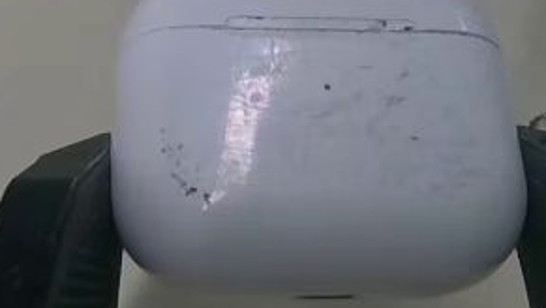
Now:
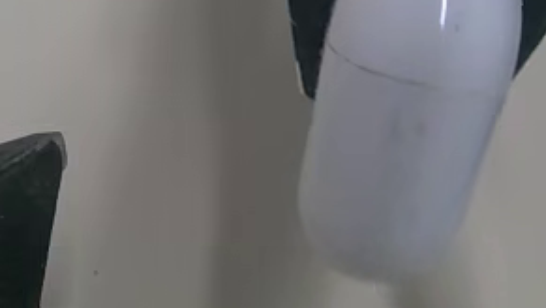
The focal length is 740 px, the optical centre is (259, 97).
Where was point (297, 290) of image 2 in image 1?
hidden
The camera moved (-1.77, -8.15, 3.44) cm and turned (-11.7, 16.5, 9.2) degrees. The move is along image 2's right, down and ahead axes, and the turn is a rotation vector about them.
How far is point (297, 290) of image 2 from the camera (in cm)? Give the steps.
In image 1: hidden, so can't triangulate
Depth ≈ 15.1 cm
